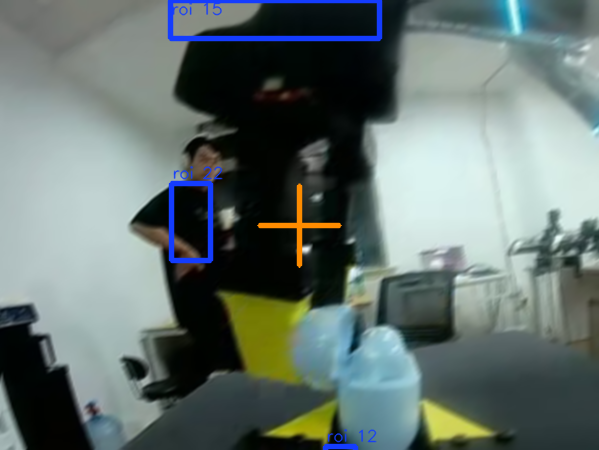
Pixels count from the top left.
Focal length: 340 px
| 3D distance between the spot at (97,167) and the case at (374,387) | 2.57 m |
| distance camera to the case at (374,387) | 0.08 m |
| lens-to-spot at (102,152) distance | 2.18 m |
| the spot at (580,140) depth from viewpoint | 2.33 m |
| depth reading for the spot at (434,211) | 2.65 m |
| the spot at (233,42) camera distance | 0.14 m |
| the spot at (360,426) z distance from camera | 0.08 m |
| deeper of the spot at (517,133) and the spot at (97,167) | the spot at (517,133) |
